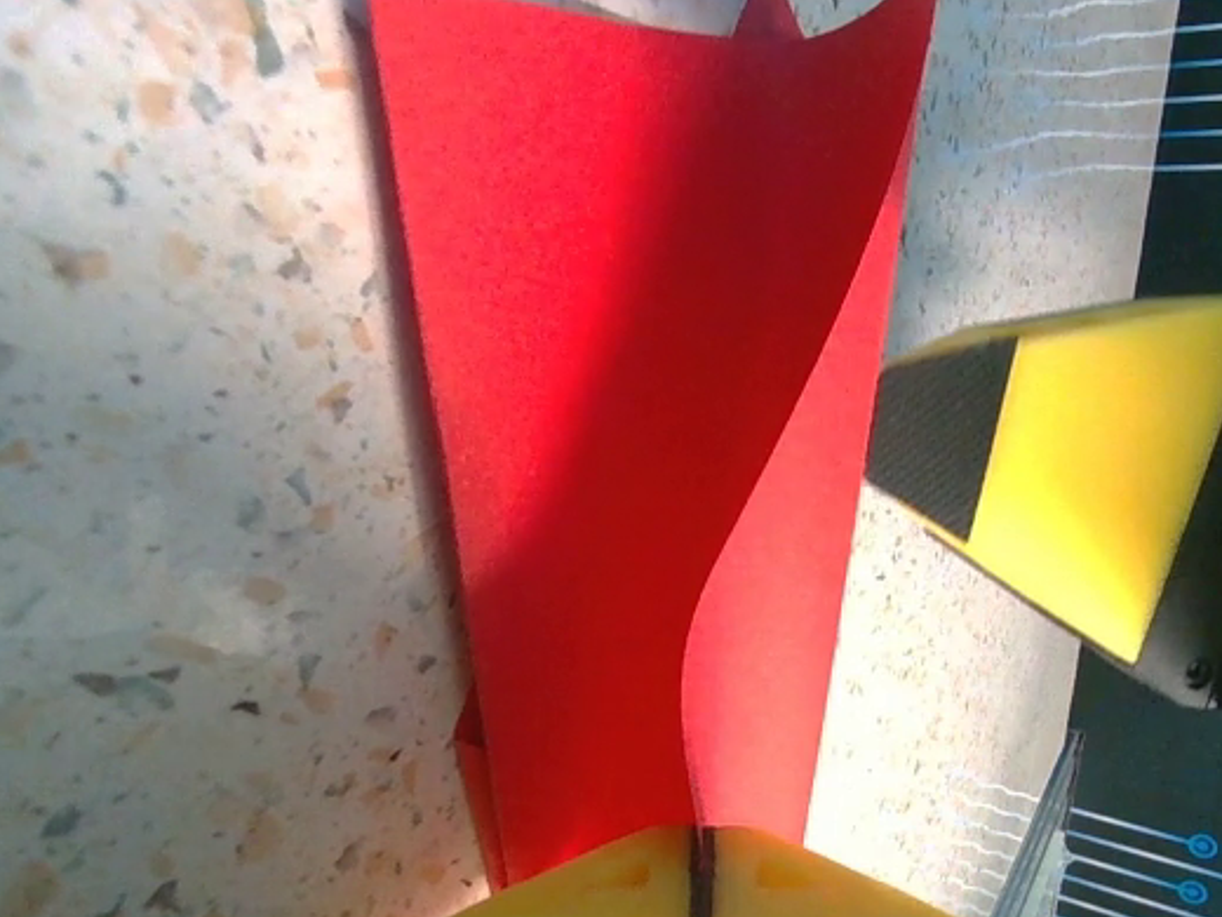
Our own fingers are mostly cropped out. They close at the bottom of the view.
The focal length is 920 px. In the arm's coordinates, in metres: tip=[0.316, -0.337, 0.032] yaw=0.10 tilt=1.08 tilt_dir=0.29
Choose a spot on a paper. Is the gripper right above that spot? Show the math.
Paper: at (623, 403)
Going straight down, the gripper lands at: (614, 846)
Error right in the image ≈ 0.009 m
Error up in the image ≈ 0.046 m
Image right, in the arm's axes = (cos(yaw), sin(yaw)) = (cos(0.10), sin(0.10)) = (0.995, 0.100)
Image up, in the arm's axes = (-sin(yaw), cos(yaw)) = (-0.100, 0.995)
Move = error right × image right + error up × image up = 0.009 × (0.995, 0.100) + 0.046 × (-0.100, 0.995) = (0.004, 0.047) m
Target = tip + move = (0.316, -0.337) + (0.004, 0.047) = (0.320, -0.290) m
Length of the move = √(0.004² + 0.047²) = 0.047 m
Lined up (within 0.02 m)? 0.047 ≥ 0.02, so no
